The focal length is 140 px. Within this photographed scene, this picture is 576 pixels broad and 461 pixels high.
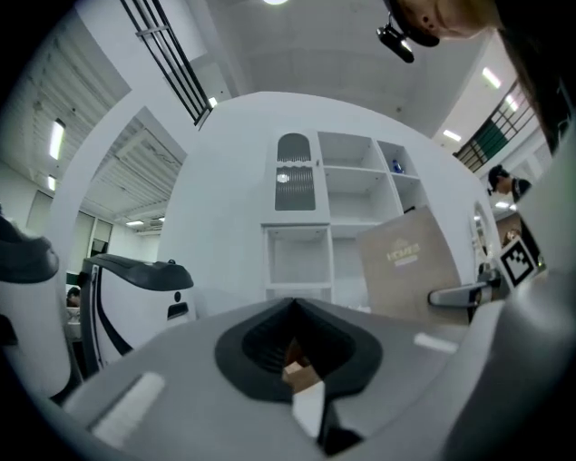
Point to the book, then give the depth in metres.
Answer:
(411,266), 0.196 metres

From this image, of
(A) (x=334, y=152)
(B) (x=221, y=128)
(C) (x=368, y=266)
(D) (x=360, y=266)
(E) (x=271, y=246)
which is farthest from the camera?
(B) (x=221, y=128)

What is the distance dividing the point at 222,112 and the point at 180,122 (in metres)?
0.78

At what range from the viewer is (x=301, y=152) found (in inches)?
27.75

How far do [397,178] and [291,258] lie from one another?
0.85m

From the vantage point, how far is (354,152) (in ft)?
3.01

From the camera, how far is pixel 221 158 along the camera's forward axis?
4.052 feet

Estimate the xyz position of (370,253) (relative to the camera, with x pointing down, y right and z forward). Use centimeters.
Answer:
(5.0, 17.7, 26.5)

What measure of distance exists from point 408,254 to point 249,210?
3.179 feet

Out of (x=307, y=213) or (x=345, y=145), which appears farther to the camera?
(x=345, y=145)

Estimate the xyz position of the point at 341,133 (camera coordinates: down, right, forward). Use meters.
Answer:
(-0.658, 0.360, 0.778)

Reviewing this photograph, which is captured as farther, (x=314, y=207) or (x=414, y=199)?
(x=414, y=199)

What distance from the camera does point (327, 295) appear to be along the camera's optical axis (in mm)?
567

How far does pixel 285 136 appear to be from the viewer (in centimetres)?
75.4

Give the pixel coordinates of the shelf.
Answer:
(347, 217)

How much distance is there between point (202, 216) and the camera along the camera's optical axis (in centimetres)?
104.8

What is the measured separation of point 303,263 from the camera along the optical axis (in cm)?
78.8

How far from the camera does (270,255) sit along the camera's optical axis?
0.65 m

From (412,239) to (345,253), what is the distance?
25.44 inches
